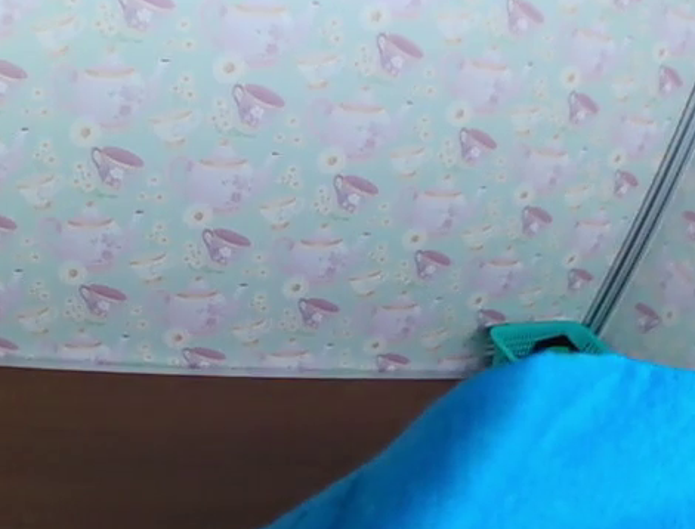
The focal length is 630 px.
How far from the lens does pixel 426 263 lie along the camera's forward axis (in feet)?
3.136

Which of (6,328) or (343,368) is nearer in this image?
(6,328)

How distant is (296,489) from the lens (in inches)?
29.37

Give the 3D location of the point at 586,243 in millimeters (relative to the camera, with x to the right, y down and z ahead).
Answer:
(420, -41, 1044)

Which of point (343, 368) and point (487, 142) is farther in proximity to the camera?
point (343, 368)

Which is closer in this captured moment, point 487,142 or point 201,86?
point 201,86

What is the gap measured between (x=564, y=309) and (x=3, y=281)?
95.2 cm

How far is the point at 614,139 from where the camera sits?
932 millimetres

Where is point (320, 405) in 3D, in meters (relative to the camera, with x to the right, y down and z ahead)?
(-0.041, 0.204, 0.892)

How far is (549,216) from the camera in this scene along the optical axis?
0.982 m

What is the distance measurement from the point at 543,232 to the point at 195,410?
61.5cm

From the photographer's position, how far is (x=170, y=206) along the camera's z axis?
772 mm

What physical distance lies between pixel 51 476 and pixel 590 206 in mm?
912

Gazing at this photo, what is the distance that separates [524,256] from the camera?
1014 millimetres

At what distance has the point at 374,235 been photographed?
2.940 ft

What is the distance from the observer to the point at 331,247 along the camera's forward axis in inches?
34.89

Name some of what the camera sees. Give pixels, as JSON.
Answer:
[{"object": "blue shirt", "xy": [686, 507]}]

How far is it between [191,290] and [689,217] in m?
0.833
